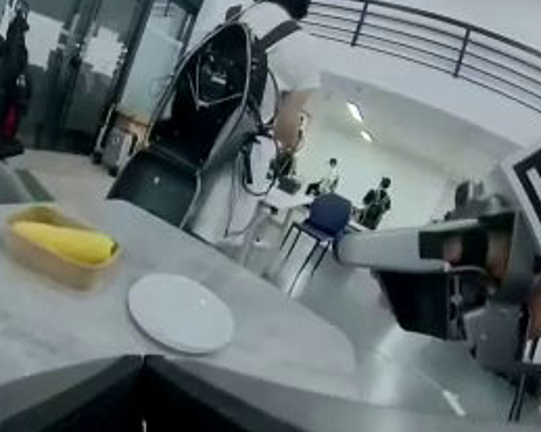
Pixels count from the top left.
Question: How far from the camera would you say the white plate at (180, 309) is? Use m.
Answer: Approx. 0.45 m

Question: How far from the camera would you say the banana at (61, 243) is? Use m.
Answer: Approx. 0.37 m

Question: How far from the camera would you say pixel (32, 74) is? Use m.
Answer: Approx. 2.61 m

